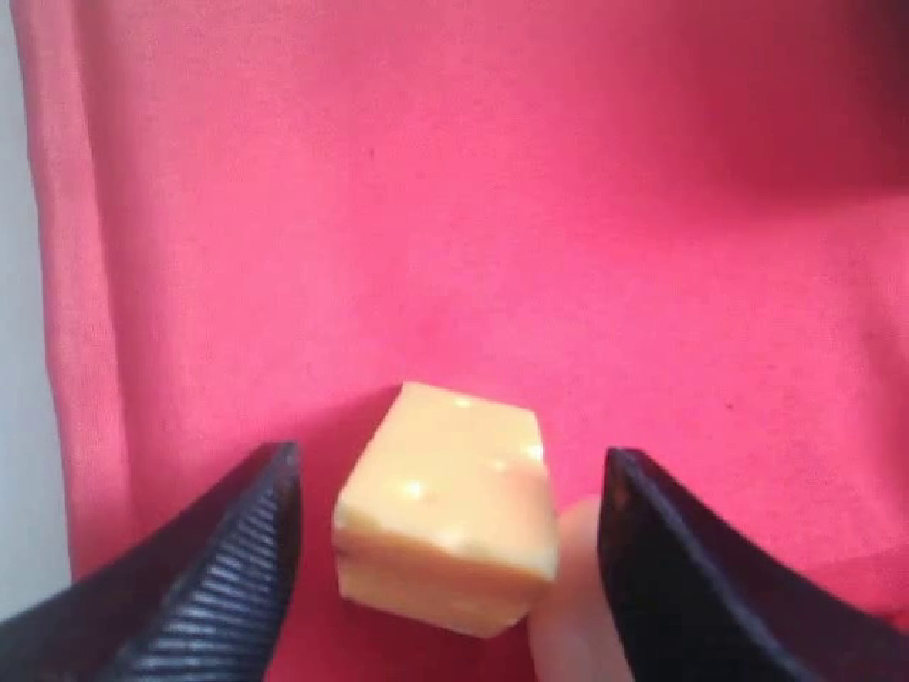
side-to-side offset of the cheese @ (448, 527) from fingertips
Left by 0.2 centimetres.
